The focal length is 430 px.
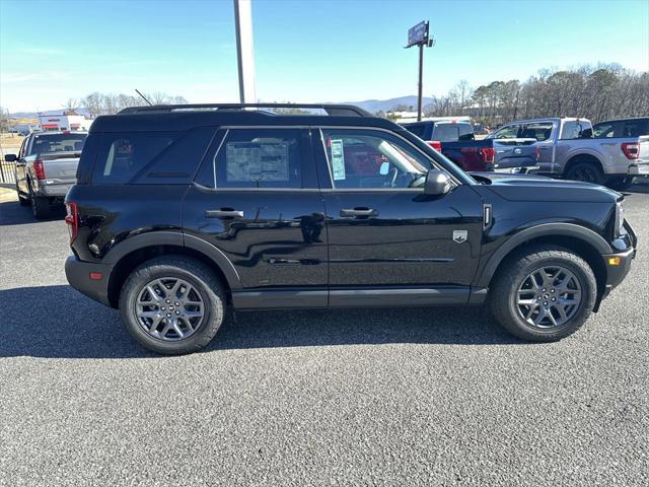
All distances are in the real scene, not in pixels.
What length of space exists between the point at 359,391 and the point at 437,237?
51.4 inches

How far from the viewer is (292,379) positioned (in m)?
3.07

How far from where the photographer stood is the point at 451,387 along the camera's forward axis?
2938 millimetres

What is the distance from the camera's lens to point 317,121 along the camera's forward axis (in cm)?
343

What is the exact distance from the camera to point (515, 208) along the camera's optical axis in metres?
3.37

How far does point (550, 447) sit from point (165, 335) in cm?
278

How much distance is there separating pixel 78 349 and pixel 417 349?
279 cm

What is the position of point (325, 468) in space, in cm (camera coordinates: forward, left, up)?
(224, 0, -117)

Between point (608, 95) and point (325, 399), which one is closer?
point (325, 399)

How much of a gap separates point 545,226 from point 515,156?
9.34 metres

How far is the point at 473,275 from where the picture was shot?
3438mm

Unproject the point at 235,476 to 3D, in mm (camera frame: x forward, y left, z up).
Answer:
(2197, 454, -1192)

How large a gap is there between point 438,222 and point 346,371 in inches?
52.5

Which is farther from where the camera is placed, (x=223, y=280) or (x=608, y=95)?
(x=608, y=95)

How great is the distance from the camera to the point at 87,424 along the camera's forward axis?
2.62 m

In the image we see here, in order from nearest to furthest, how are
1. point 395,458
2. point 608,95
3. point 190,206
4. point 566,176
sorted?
point 395,458
point 190,206
point 566,176
point 608,95

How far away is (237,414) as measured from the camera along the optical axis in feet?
8.84

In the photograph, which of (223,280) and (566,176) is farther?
(566,176)

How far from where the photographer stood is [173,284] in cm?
342

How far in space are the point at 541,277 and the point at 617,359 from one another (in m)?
0.78

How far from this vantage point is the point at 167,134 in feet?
11.0

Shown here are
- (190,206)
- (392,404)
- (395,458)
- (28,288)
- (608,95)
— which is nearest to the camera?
(395,458)

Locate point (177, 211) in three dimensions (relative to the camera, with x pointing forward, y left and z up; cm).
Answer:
(326, 111, 24)
